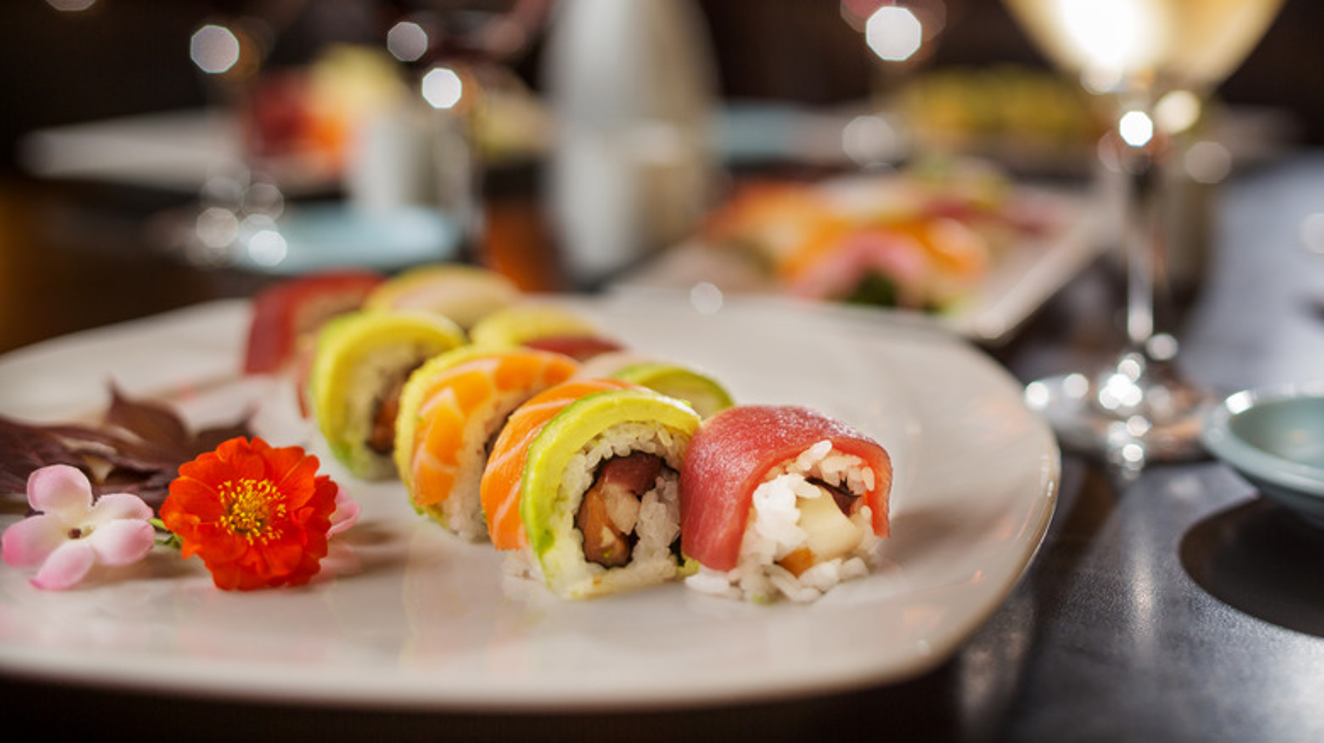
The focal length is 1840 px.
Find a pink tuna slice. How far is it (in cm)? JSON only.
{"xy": [747, 465], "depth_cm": 43.2}
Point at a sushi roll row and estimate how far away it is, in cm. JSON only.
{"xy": [596, 455], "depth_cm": 44.7}
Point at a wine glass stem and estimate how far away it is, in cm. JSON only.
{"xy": [1141, 238], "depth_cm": 58.1}
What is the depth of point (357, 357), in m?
0.547
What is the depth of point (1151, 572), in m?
0.459
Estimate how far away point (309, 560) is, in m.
0.446
